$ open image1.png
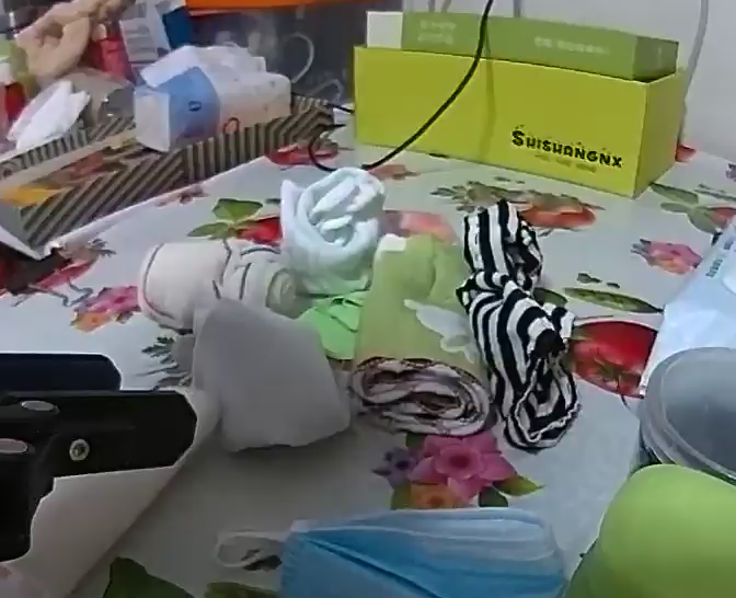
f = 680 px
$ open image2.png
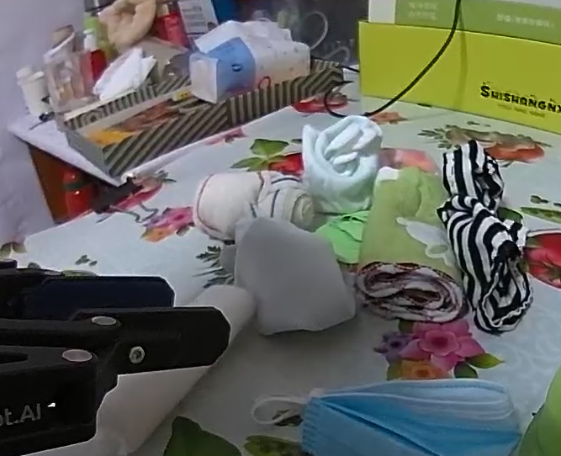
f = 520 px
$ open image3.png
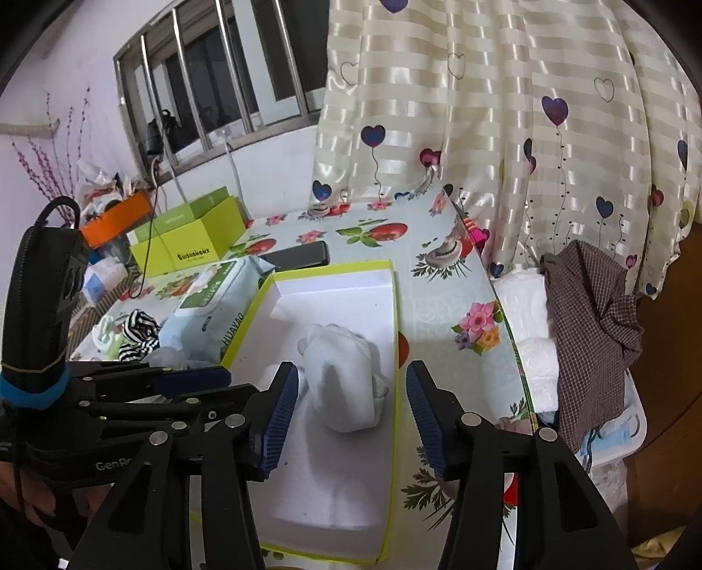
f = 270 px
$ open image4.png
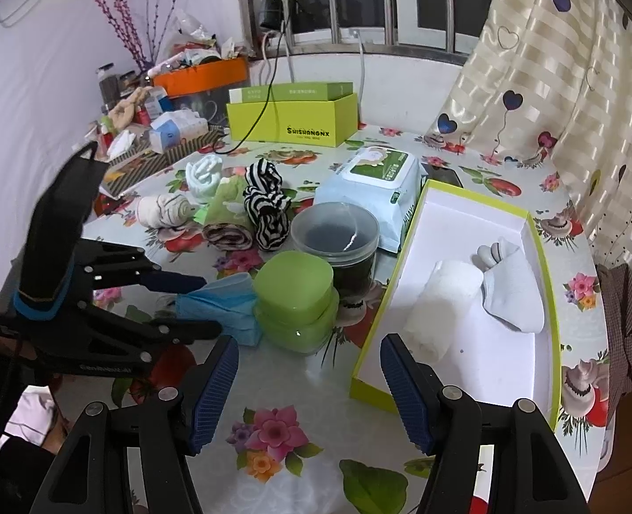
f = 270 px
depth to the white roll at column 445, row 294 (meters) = 0.195
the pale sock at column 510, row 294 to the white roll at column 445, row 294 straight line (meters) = 0.058
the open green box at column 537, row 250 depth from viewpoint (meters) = 0.227
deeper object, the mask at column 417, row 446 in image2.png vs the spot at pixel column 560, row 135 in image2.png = spot at pixel column 560, row 135 in image2.png
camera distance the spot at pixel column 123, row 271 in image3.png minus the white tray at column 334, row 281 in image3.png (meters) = 0.227
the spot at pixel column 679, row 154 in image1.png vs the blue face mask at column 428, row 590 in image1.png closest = blue face mask at column 428, row 590 in image1.png
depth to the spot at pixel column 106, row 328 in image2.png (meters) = 0.126
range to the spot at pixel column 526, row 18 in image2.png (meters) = 0.444
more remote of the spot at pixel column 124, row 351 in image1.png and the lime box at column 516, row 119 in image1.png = lime box at column 516, row 119 in image1.png
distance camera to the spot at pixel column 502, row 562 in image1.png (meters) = 0.163
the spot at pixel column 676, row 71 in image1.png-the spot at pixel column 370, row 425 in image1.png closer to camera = spot at pixel column 370, row 425 in image1.png
